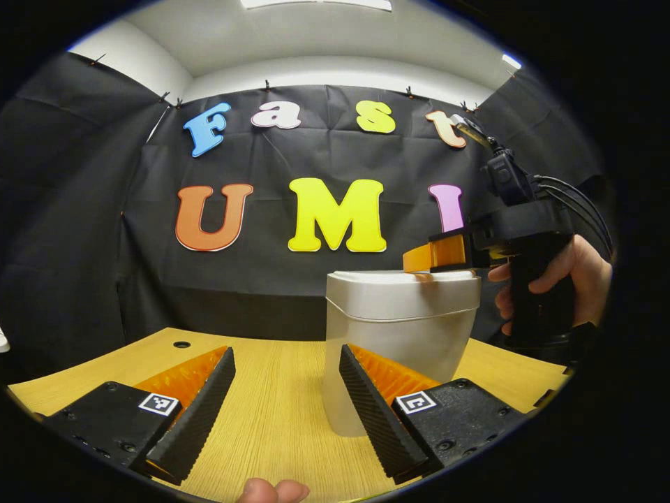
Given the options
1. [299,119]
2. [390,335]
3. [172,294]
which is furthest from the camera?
[299,119]

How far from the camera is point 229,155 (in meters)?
0.706

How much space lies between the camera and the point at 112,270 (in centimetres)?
47.3

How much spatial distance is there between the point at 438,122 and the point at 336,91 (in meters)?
0.516

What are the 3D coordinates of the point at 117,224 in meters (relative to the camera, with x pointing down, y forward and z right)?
(-0.119, 0.496, -0.748)

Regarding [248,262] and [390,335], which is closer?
[390,335]

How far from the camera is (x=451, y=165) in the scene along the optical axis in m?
0.819

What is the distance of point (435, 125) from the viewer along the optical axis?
2.725 ft

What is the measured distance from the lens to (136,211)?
54.7 cm

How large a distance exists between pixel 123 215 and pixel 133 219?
2.00 inches

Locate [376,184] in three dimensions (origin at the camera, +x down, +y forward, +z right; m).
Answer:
(-0.275, 0.772, 0.159)

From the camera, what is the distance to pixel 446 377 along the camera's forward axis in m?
0.220

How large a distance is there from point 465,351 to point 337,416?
48.6 cm

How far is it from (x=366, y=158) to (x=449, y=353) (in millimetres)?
777

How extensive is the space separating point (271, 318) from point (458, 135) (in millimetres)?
1232

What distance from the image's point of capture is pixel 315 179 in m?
0.740

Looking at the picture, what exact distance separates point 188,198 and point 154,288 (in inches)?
15.68

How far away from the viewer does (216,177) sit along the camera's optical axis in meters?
0.692

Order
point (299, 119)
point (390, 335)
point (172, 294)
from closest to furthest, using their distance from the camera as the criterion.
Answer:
point (390, 335) → point (172, 294) → point (299, 119)

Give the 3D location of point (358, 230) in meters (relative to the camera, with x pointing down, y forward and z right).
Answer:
(-0.077, 0.739, 0.079)

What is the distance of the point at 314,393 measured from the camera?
0.344 m

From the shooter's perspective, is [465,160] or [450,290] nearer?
[450,290]
